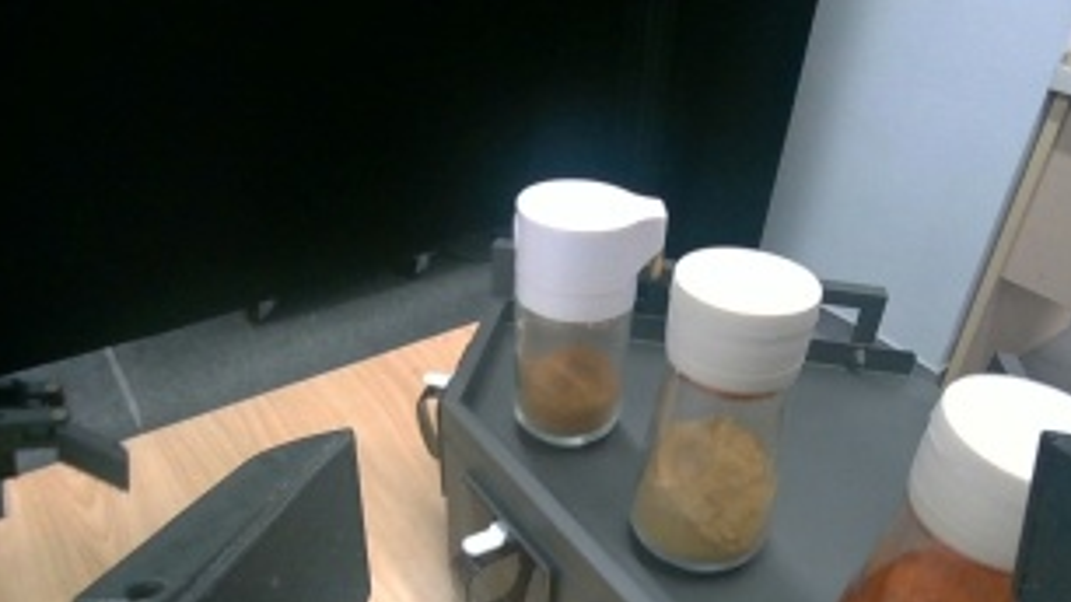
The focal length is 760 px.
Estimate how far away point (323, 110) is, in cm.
143.5
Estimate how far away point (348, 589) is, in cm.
9.5
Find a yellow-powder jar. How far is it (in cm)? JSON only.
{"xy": [726, 411], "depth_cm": 30.2}
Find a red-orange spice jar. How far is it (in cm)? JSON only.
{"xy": [943, 561], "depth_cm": 24.5}
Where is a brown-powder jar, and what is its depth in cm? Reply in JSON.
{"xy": [579, 309], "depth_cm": 36.1}
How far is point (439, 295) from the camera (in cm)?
197.0
